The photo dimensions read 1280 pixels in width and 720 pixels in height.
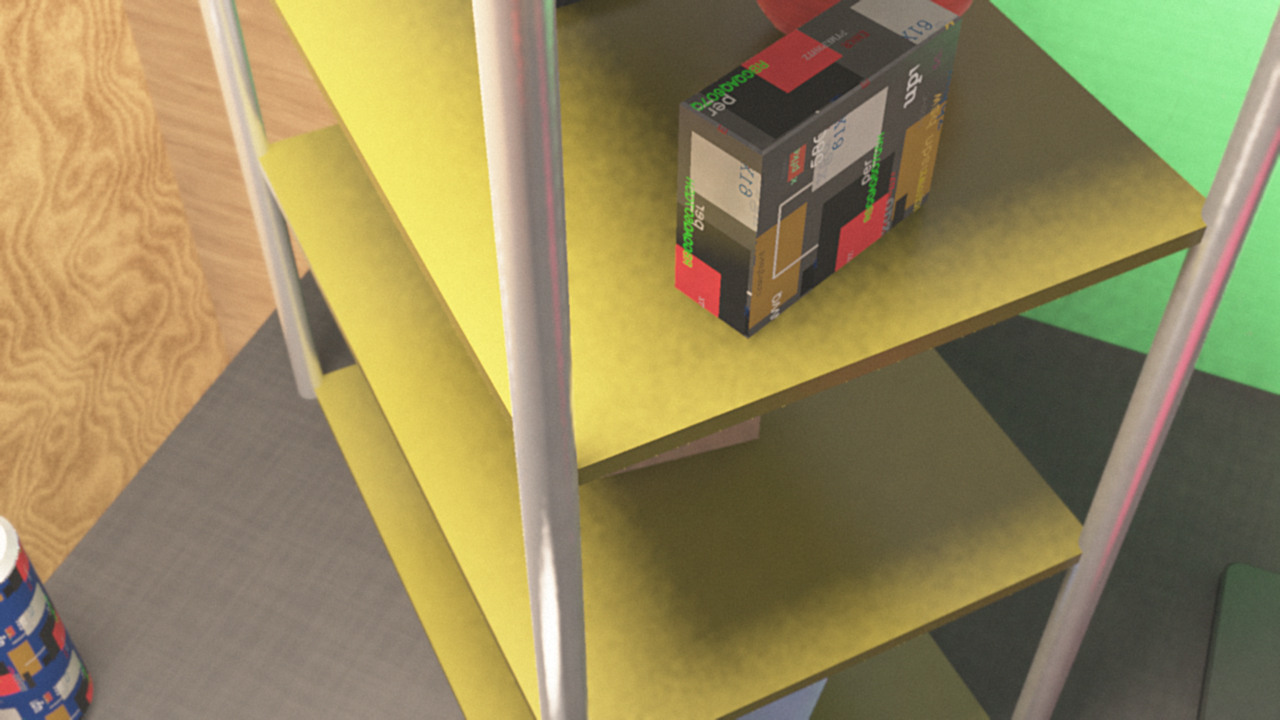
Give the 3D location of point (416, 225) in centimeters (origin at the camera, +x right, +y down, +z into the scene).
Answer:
(-6.9, -4.2, 47.5)

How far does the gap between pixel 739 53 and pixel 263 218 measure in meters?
0.35

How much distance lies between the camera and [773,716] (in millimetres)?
699

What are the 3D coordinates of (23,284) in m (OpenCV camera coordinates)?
(-0.457, -0.056, 1.134)

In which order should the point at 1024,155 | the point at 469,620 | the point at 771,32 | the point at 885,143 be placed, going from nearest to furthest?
the point at 885,143 → the point at 1024,155 → the point at 771,32 → the point at 469,620

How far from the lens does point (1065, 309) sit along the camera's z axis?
3.060 feet

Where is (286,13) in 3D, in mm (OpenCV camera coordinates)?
(-127, -124, 548)

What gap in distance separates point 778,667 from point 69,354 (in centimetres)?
82.0

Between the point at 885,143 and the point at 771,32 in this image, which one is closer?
the point at 885,143

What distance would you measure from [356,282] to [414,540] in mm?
180

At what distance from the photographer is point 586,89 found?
0.52 meters

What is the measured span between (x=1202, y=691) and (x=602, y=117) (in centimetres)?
46.4

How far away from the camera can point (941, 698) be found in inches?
30.12

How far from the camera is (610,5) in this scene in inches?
21.73

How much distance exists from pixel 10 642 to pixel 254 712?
0.13 meters

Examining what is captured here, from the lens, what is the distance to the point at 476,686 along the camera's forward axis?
0.77 meters

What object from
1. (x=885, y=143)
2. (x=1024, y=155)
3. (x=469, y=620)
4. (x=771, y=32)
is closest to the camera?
(x=885, y=143)

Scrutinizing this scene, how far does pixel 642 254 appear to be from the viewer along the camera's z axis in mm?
467

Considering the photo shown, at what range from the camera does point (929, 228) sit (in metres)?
0.47

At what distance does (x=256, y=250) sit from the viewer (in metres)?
2.22

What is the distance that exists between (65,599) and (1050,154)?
1.881ft

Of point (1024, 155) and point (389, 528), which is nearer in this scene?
point (1024, 155)

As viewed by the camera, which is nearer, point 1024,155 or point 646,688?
point 1024,155
